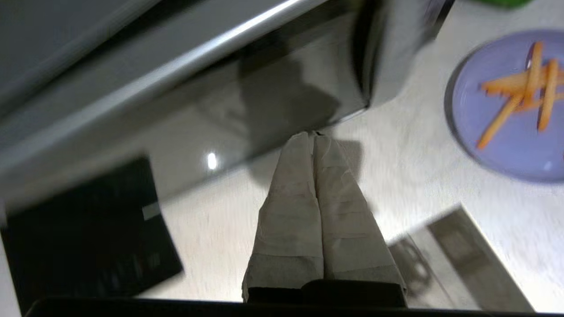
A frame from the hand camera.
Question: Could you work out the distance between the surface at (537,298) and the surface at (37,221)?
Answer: 76.1 centimeters

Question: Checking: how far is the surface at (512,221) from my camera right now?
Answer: 35.6 centimeters

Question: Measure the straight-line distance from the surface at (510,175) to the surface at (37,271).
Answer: 73.9 centimeters

